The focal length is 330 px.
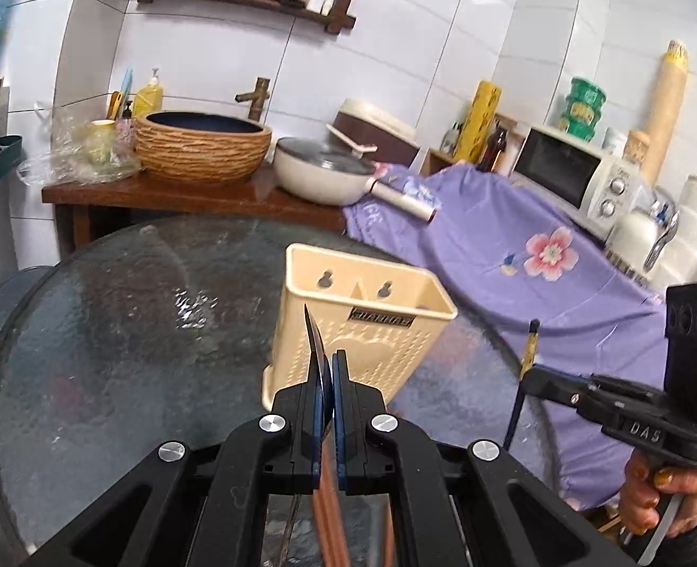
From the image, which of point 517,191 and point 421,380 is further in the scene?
point 517,191

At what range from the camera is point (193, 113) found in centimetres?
83.9

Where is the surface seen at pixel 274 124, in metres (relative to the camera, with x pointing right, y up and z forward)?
(-0.260, 0.568, 1.040)

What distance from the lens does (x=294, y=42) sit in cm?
87.8

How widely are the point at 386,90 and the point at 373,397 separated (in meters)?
1.27

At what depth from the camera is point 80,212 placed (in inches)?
22.59

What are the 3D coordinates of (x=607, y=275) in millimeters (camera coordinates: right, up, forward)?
(648, 16, 619)

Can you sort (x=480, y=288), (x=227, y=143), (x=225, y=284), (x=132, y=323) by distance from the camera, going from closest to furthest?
(x=132, y=323) < (x=225, y=284) < (x=227, y=143) < (x=480, y=288)

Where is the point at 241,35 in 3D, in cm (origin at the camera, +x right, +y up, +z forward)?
(-34.2, 82.4, 80.3)

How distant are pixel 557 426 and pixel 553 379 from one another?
0.60 meters

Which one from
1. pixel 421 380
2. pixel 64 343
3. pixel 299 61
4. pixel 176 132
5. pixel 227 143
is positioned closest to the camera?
pixel 64 343

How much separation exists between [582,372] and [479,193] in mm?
665

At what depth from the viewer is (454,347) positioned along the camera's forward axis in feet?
1.64

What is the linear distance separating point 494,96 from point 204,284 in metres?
1.22

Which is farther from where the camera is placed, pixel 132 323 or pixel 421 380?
pixel 421 380

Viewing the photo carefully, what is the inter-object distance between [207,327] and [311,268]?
0.18 metres

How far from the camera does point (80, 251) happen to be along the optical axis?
1.265 ft

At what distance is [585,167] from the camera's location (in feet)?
2.45

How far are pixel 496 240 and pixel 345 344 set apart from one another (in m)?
0.80

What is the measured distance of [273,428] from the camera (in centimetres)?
7.7

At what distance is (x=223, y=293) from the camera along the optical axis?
0.44 meters

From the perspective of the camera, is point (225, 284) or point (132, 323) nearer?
point (132, 323)

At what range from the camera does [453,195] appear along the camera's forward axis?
1049 mm
